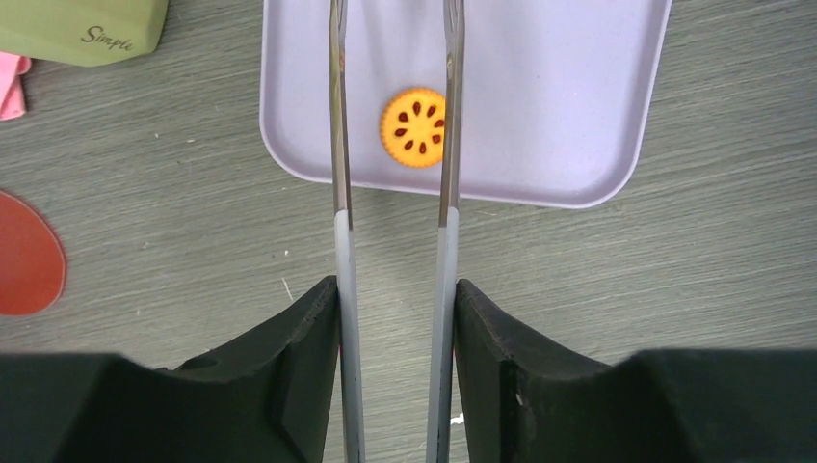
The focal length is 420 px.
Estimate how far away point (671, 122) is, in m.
0.25
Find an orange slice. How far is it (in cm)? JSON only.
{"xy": [412, 121], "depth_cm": 24.3}
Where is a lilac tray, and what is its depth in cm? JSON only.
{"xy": [560, 53], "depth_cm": 24.0}
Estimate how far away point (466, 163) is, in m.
0.25
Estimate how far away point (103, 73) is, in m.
0.25
